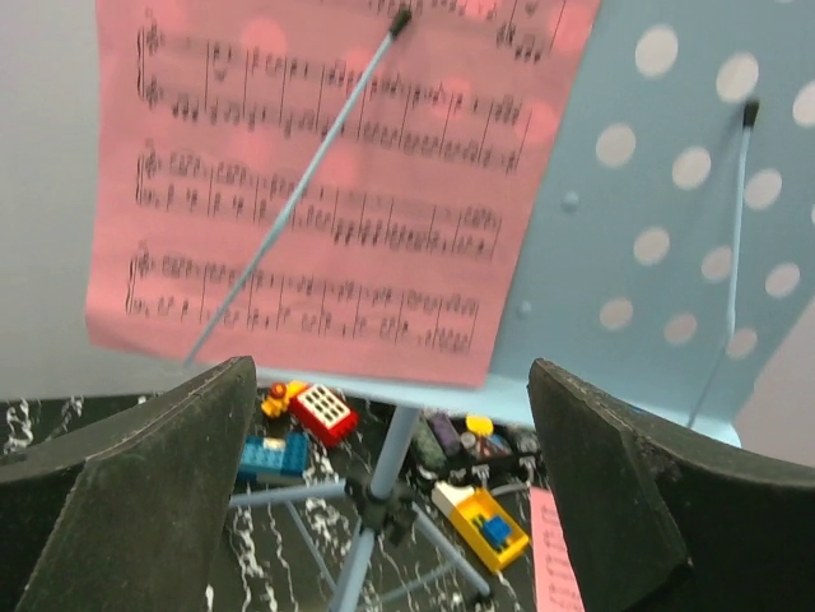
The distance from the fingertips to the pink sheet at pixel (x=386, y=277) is 11.4 cm.
